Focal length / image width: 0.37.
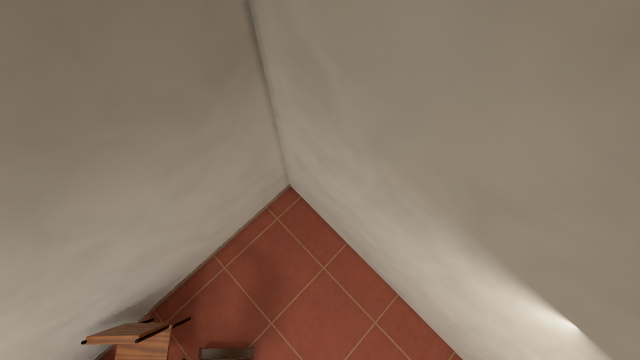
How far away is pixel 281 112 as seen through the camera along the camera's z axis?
1.528 metres

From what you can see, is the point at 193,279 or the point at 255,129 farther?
the point at 193,279

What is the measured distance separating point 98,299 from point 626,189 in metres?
2.521

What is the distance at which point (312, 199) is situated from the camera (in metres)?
2.742

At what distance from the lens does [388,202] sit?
1269 millimetres

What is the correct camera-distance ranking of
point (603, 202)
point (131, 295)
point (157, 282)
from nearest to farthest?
point (603, 202) → point (131, 295) → point (157, 282)

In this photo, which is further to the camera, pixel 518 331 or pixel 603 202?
pixel 518 331

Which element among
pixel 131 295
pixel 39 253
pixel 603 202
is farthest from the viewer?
pixel 131 295

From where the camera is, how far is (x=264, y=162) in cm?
210.3

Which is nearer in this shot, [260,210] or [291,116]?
[291,116]

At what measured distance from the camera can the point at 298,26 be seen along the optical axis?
82.2 cm

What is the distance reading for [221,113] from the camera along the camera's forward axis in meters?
1.276

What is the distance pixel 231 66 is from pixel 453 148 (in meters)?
0.953

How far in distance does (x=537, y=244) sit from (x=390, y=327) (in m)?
2.519

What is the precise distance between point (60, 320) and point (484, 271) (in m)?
2.369

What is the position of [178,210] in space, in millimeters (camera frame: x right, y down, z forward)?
(-920, 198, 1641)

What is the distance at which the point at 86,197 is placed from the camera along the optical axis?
1.036 metres

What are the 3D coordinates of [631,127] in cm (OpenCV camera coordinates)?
(47.5, -8.0, 38.5)

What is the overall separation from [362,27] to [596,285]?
0.890 metres

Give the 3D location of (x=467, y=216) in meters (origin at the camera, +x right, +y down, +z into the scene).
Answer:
(0.500, 0.124, 0.855)

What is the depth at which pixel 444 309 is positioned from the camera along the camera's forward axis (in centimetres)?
186.9

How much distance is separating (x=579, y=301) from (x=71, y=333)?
9.161 ft

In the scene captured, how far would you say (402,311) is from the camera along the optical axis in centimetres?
282.0
